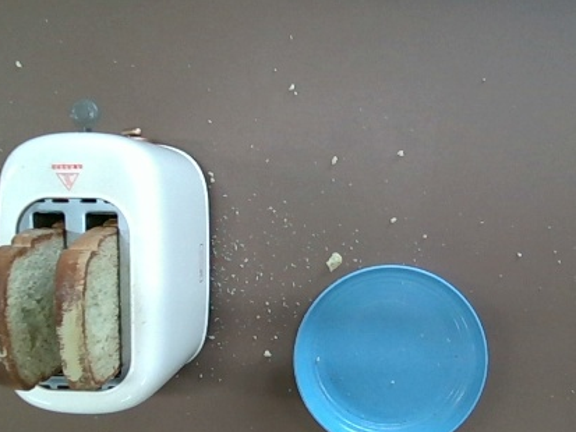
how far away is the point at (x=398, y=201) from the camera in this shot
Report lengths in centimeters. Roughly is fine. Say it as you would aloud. fifty-five centimetres
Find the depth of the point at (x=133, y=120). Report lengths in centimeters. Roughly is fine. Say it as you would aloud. fifty-eight centimetres
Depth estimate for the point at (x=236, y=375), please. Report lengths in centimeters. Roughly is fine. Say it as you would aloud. fifty-eight centimetres
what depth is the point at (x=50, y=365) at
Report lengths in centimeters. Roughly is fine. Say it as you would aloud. forty centimetres
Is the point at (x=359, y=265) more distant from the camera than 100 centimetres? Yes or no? no
